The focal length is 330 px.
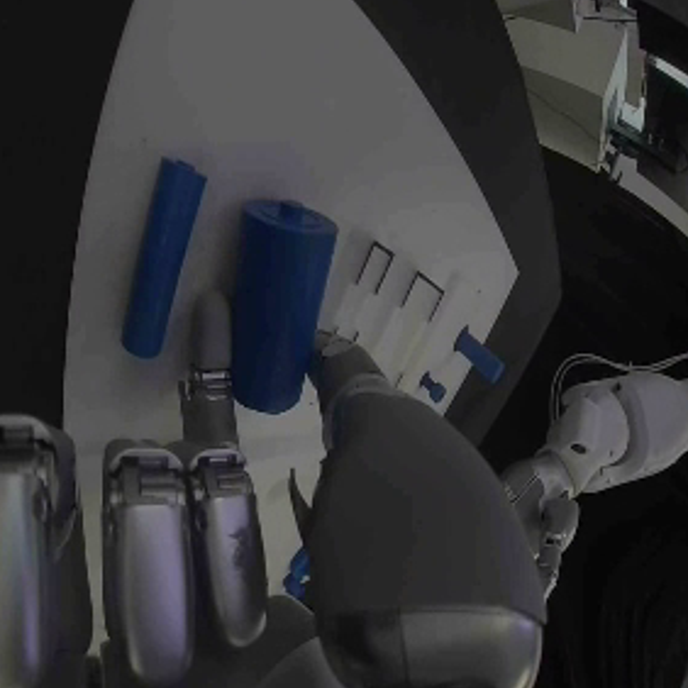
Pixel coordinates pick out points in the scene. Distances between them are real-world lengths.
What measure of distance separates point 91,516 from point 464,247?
26.8cm

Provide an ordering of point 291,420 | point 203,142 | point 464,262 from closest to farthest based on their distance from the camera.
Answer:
point 203,142 → point 291,420 → point 464,262

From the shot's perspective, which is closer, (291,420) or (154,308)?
(154,308)

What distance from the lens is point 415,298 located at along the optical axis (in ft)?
0.614

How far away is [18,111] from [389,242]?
16.6 cm

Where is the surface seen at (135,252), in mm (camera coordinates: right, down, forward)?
(-65, -26, 90)

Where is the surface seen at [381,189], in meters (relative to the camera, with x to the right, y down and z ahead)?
(0.020, -0.060, 0.158)

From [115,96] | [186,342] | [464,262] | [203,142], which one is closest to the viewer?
[115,96]

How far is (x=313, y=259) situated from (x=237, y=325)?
3.3 cm

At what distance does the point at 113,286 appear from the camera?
89 mm

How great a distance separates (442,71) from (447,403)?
287 mm

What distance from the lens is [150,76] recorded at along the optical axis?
73 millimetres

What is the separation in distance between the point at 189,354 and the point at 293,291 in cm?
4.9

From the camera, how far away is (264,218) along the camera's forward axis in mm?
102

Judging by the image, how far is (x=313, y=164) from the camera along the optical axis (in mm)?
126

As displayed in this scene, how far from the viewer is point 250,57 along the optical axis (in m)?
0.092

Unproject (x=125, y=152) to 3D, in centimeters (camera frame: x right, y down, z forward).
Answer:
(-6.0, -4.8, 7.7)

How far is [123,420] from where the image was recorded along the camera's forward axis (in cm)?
10.9

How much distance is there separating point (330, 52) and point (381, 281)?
0.088 metres

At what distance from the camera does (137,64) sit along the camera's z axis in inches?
2.74

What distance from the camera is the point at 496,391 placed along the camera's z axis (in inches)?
22.17

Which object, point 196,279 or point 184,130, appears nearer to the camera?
point 184,130

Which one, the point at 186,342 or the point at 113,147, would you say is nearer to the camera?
the point at 113,147
